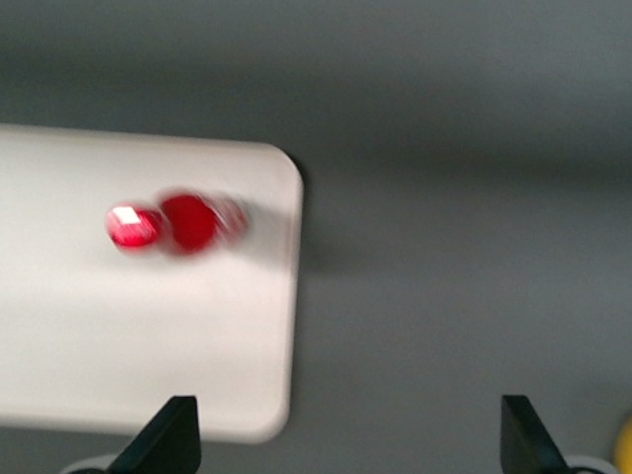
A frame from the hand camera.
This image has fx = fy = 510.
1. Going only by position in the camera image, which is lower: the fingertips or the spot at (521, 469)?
The spot at (521, 469) is lower in the camera image.
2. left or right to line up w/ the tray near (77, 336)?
Left, I think.
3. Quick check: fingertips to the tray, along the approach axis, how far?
305 mm ahead.
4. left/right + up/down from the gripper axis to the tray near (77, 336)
It's 267 mm to the left and 85 mm down in the gripper's frame.
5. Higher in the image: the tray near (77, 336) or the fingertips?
In the image, the tray near (77, 336) appears higher than the fingertips.
